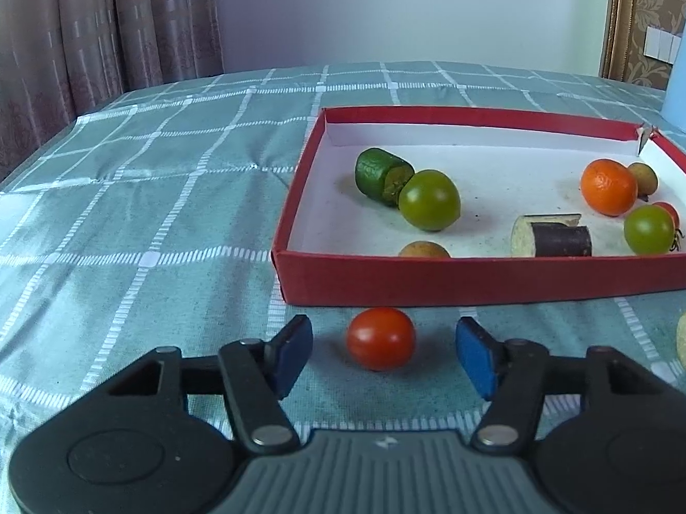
Determine whether the red tomato near [380, 339] is wider than 1 centimetre. Yes or no? -> yes
From this photo, how wide is the green tomato near [429, 199]? Answer in centimeters. -> 3.4 centimetres
Is the red-rimmed white tray or is the orange the farther one from the camera? -> the red-rimmed white tray
